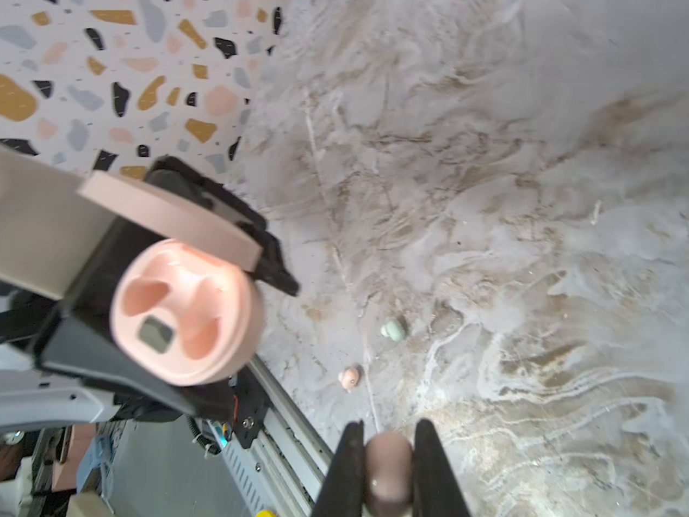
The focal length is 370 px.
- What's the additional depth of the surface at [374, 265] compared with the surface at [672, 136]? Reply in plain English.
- About 186 mm further away.
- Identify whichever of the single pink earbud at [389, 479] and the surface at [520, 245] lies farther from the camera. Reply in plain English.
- Farther: the surface at [520, 245]
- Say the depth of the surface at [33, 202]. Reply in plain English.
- Its depth is about 155 mm.
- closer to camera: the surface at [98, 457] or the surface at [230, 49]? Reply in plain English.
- The surface at [230, 49] is closest.
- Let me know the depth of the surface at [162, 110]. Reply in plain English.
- 686 mm from the camera.
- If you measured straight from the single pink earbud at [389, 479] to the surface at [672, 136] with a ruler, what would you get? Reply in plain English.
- 290 mm or so.
